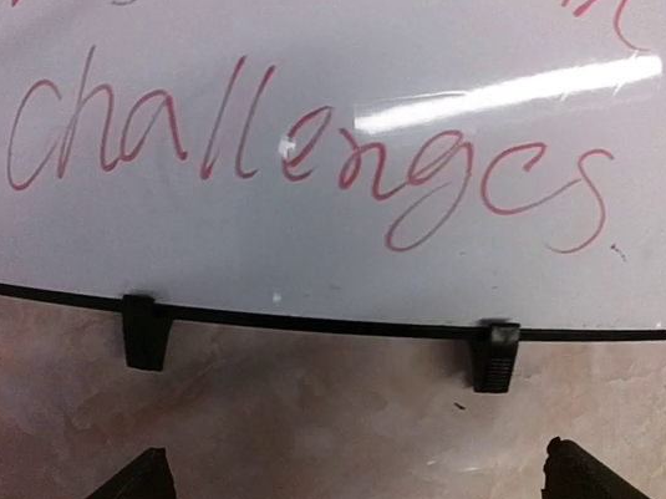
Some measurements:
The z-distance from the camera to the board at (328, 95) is 6 in.
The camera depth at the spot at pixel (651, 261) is 6 in.
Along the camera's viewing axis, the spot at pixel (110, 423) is 7 in out.
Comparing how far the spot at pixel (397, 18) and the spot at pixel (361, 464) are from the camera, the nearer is the spot at pixel (397, 18).
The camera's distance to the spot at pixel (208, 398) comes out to 7 in.
